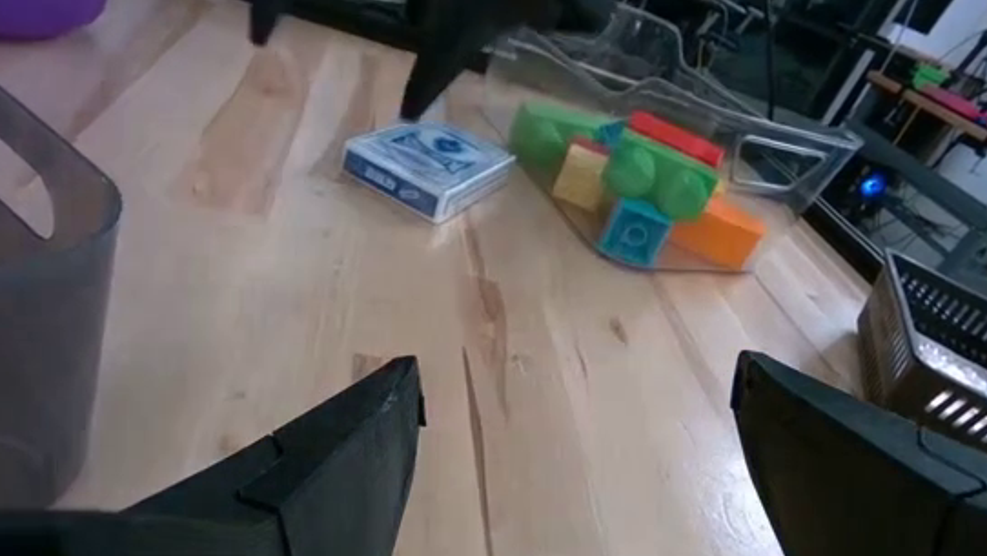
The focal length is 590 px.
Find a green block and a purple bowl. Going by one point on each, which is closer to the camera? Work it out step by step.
Green block: pixel (652, 174), depth ≈ 34.5 cm
Purple bowl: pixel (20, 0), depth ≈ 29.3 cm
Depths: 29.3 < 34.5
Closer to the camera: purple bowl
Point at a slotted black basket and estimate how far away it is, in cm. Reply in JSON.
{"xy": [964, 318], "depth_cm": 38.9}
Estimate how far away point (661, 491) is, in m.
0.23
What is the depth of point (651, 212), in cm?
34.6
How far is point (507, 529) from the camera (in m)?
0.19
